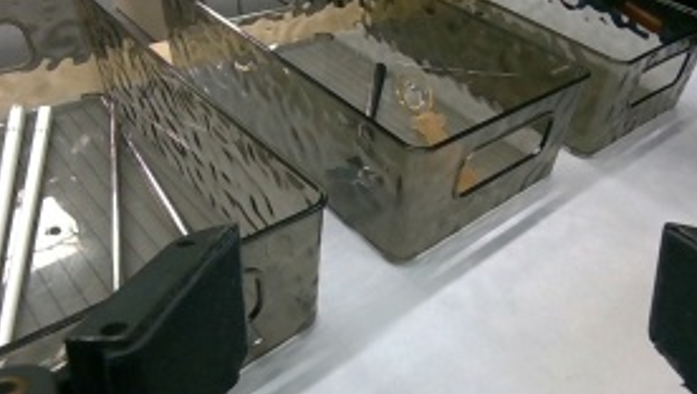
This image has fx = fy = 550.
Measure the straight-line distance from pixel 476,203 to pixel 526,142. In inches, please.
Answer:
3.7 inches.
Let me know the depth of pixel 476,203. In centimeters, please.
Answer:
31.1 centimeters.
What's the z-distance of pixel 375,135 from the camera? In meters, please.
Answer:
0.261 meters.
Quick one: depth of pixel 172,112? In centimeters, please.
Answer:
31.1 centimeters.
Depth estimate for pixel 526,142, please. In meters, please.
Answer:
0.376 meters.
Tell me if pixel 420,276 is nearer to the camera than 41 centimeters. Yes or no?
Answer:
Yes.
